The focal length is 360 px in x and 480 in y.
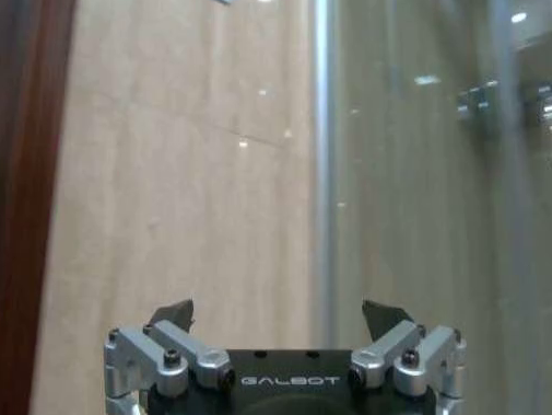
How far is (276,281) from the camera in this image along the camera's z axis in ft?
2.270

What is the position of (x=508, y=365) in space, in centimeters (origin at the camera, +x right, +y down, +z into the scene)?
(29.4, 14.9, 46.4)

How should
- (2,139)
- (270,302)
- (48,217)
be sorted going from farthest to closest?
(270,302) > (2,139) > (48,217)

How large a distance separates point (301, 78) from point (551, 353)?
570 mm

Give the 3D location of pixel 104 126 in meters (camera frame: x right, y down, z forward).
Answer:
(-0.271, -0.096, 0.544)

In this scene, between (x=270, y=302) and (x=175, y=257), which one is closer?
(x=175, y=257)

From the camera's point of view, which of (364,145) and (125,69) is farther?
(364,145)

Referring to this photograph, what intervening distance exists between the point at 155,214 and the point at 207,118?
6.54 inches

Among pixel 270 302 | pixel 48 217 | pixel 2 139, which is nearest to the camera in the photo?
pixel 48 217

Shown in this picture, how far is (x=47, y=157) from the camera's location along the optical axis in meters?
0.478

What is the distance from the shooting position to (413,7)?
836 millimetres

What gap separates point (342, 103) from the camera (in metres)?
0.768

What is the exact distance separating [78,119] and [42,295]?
199 mm

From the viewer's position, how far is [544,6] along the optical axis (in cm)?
48.5

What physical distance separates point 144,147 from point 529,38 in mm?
576

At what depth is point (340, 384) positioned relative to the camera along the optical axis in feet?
0.419

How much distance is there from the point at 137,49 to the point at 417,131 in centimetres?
63.1

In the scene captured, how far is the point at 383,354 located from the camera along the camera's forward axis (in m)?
0.136

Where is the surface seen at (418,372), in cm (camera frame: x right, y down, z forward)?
(4.9, 4.3, 12.7)

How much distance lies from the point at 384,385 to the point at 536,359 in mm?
422

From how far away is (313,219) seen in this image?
75.9 centimetres

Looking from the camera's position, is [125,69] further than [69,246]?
Yes

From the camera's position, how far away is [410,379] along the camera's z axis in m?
0.126
